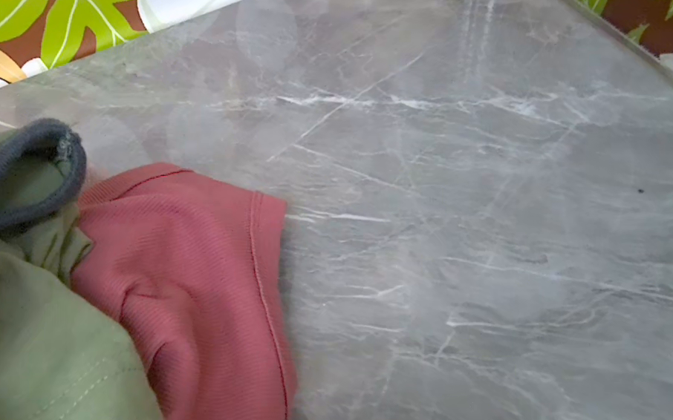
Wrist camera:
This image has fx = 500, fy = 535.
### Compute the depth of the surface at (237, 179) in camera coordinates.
32.6 cm

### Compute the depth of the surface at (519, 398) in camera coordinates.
22.7 cm

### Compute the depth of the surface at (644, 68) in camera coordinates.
36.0 cm

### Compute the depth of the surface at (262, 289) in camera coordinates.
22.3 cm

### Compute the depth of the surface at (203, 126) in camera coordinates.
36.4 cm

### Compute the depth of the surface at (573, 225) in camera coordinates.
28.6 cm

